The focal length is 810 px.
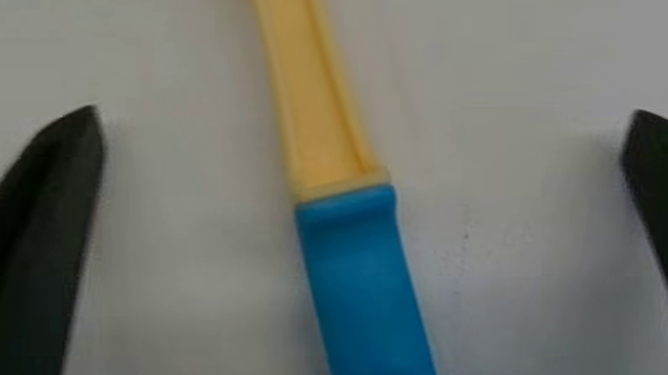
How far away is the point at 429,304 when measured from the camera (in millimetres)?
124

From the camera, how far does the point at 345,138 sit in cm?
12.0

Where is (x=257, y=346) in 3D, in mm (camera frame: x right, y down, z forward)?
(-12, 24, 121)

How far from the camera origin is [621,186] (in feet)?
0.43

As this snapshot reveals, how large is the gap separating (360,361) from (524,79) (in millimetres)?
55

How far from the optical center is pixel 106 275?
122 millimetres

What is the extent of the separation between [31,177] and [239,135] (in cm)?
3.7

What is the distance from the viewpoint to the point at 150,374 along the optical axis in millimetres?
119

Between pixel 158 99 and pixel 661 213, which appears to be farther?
pixel 158 99

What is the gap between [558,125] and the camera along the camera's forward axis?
0.13 m

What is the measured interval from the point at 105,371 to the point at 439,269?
53 mm

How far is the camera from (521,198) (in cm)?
12.9

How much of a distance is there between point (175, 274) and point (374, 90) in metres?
0.04

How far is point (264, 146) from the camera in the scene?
0.419 ft

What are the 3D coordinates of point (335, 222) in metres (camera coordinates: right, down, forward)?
(0.000, 0.005, 0.112)

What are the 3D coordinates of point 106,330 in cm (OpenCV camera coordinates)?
(-3.4, 2.1, 12.0)

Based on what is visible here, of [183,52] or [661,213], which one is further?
[183,52]

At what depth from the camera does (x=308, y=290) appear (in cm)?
12.3

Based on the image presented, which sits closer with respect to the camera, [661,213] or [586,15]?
[661,213]

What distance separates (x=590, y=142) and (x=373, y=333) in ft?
0.17
